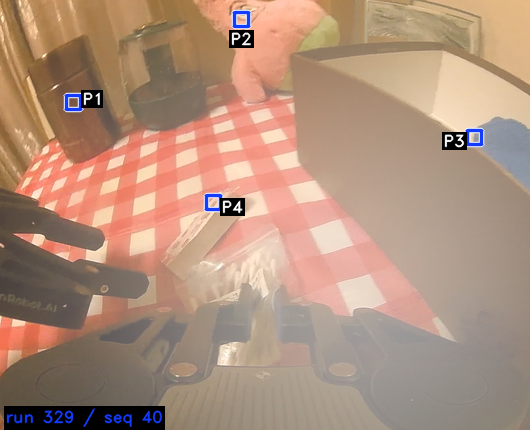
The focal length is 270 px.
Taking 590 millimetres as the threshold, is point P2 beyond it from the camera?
no
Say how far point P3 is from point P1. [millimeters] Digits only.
478
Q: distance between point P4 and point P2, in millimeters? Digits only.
299
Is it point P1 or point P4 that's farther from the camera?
point P1
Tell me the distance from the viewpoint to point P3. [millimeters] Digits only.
167
